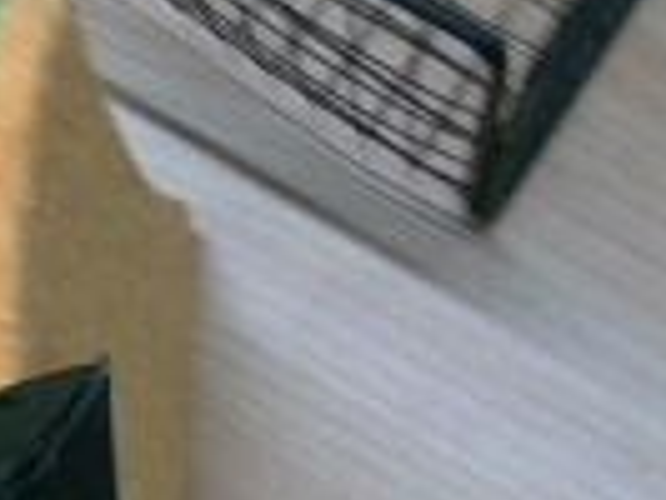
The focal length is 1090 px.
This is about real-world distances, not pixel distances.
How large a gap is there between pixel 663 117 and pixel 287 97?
84mm

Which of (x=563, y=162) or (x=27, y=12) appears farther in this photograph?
(x=563, y=162)

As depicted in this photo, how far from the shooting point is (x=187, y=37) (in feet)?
0.845

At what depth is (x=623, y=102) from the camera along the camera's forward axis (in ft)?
0.803

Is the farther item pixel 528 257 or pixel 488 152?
pixel 528 257

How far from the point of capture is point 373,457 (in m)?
0.225

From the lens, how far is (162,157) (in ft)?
0.819

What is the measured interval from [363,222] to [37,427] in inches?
6.32

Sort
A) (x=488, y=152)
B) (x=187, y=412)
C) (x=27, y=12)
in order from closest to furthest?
1. (x=27, y=12)
2. (x=488, y=152)
3. (x=187, y=412)

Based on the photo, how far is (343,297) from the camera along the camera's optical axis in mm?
236

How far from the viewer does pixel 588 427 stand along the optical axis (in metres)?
0.223

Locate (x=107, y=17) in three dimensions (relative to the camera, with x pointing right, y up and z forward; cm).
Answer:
(-5.1, 5.3, 26.0)

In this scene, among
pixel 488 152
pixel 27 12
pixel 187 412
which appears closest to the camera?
pixel 27 12

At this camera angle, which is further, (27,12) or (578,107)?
(578,107)

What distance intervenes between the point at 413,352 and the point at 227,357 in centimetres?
4.0

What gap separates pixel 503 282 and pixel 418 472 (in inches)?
1.77

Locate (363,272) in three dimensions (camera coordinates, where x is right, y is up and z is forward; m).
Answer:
(0.007, -0.005, 0.238)

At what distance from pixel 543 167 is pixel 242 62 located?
0.072 meters

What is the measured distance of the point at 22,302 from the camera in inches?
5.41

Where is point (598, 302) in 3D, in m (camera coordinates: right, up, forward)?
(0.057, -0.011, 0.231)

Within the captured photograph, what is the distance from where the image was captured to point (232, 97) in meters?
0.253

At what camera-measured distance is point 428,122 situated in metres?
0.245
